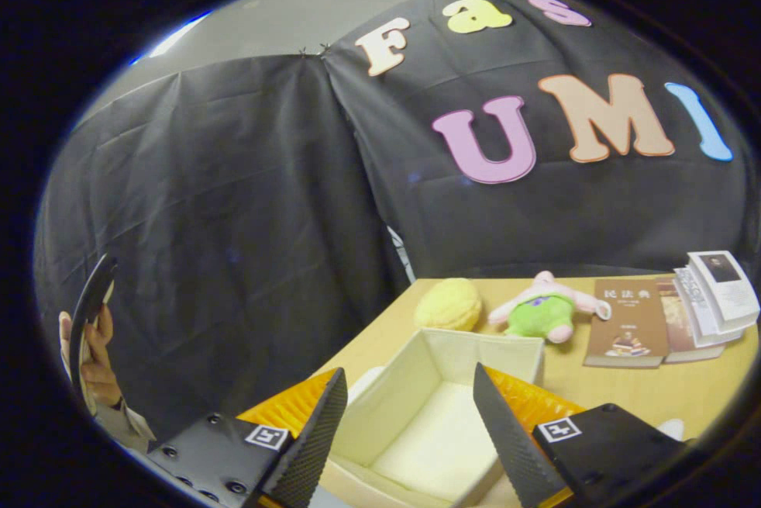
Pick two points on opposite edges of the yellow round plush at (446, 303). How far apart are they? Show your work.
Real size ≈ 15.0 cm
Edge pixels: (418, 302), (482, 306)
Apparent size = √((482 - 418)² + (306 - 302)²) = 64 px
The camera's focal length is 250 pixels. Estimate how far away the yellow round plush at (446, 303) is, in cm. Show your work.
Depth = focal length × real size / apparent size = 250 × 15.0 / 64 = 58.6 cm
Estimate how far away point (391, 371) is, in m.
0.323
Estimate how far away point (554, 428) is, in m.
0.061
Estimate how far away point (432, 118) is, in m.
0.726
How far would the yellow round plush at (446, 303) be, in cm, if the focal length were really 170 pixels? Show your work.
Depth = focal length × real size / apparent size = 170 × 15.0 / 64 = 39.8 cm
